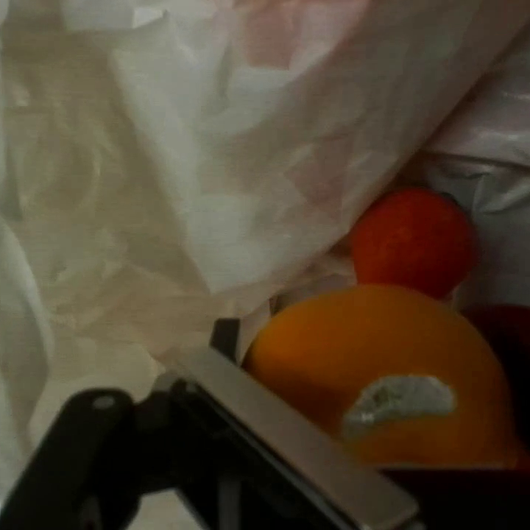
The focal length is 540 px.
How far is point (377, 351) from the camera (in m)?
0.123
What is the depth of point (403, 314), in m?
0.132
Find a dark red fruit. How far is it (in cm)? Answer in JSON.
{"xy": [525, 332], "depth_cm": 15.3}
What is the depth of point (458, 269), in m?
0.192
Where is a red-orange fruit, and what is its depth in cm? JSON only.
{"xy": [411, 239], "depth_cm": 19.0}
